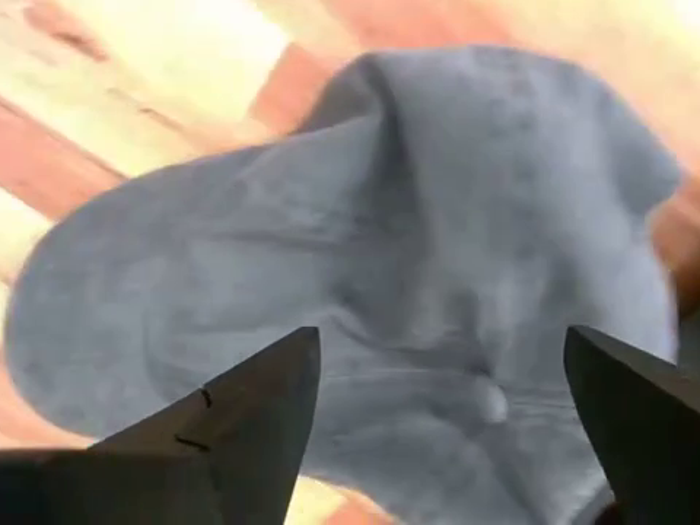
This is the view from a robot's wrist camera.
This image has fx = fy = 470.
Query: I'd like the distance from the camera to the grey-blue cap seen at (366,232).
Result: 0.161 m
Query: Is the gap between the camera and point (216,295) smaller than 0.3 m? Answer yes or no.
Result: yes
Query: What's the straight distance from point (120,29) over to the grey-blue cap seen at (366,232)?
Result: 0.122 m
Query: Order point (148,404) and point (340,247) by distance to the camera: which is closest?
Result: point (340,247)
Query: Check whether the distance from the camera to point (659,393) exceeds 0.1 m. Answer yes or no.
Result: no
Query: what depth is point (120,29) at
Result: 0.186 m
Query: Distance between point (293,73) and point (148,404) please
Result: 0.145 m
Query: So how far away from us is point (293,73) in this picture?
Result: 0.180 m
